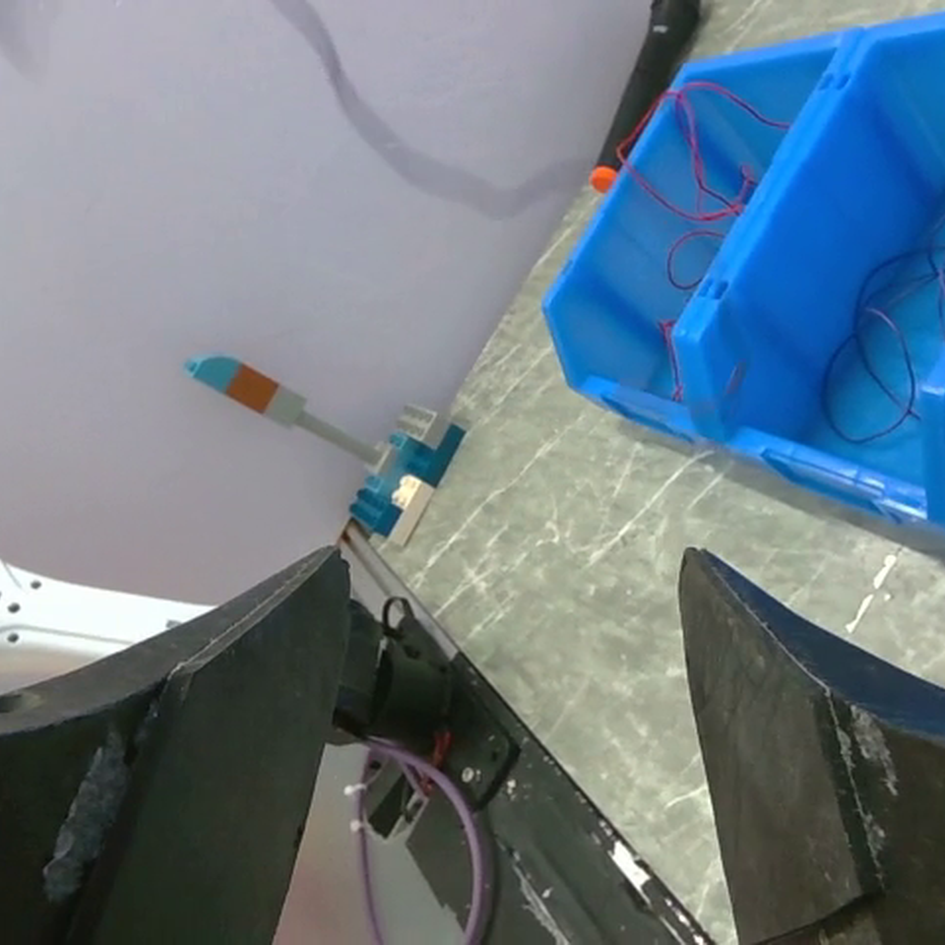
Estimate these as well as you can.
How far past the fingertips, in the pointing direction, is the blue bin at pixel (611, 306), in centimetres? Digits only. 36.6
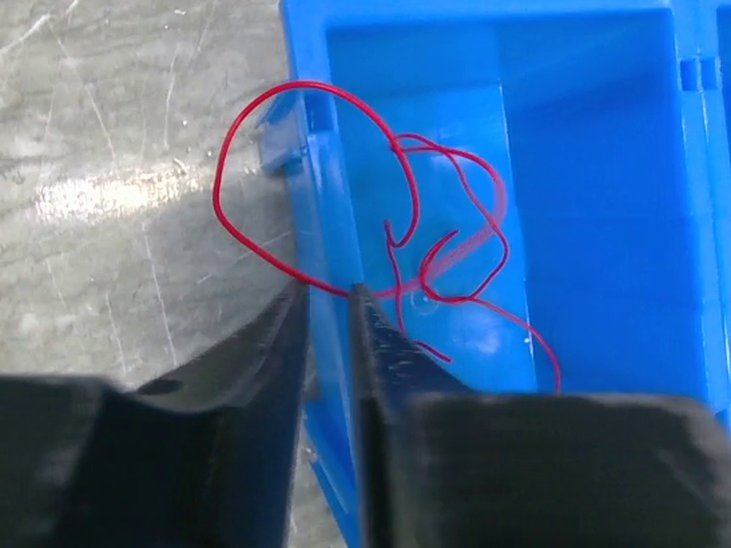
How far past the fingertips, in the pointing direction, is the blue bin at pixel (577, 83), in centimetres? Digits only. 12.2
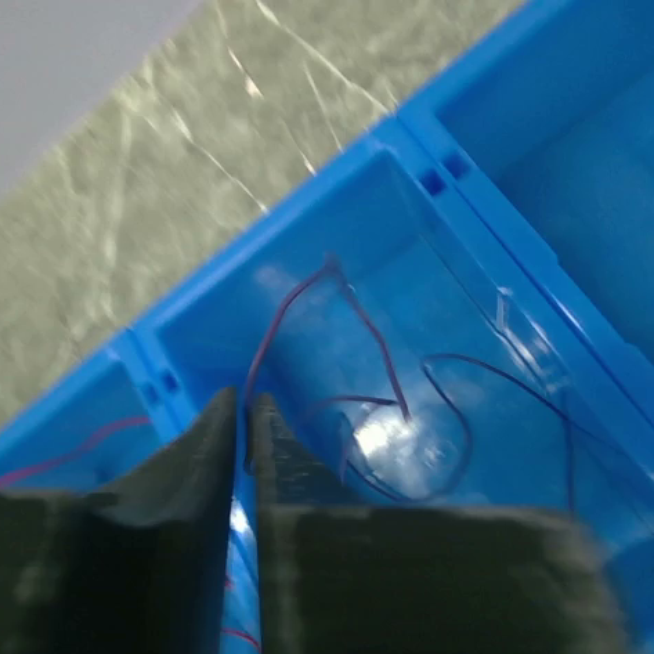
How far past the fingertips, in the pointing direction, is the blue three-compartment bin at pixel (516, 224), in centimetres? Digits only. 7.5
